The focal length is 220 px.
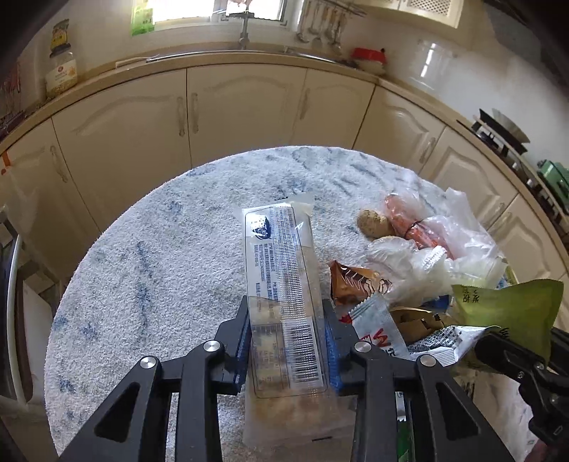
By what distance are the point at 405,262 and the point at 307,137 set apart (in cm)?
92.3

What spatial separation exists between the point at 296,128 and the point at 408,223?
822 millimetres

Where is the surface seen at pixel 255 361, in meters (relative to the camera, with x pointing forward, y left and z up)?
(0.092, 0.013, -0.050)

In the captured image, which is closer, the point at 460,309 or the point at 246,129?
the point at 460,309

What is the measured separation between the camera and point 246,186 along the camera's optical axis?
21.8 centimetres

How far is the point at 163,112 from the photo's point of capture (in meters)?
0.509

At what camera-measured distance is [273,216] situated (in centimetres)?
12.9

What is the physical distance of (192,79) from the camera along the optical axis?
0.477 metres

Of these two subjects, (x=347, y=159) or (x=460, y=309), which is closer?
(x=460, y=309)

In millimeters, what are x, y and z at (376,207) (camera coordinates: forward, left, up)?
(234, -101, 48)

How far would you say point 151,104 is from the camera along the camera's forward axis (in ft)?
1.525

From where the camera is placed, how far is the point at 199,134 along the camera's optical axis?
0.640 meters

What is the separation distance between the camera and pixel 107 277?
13.5 cm

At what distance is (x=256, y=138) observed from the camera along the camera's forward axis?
2.541ft

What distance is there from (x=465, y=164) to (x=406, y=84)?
93.1 centimetres

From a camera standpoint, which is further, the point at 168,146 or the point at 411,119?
the point at 411,119

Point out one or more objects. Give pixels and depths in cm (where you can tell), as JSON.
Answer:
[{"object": "jar", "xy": [60, 71]}, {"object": "stove", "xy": [504, 135]}, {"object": "brown wrapper", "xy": [351, 284], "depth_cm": 13.9}, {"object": "long clear plastic wrapper", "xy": [280, 269]}, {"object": "peanut shell", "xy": [373, 221], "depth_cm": 18.9}, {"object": "white-blue fuzzy cover", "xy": [160, 269], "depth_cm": 14.9}]

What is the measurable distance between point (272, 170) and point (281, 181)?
0.071 feet
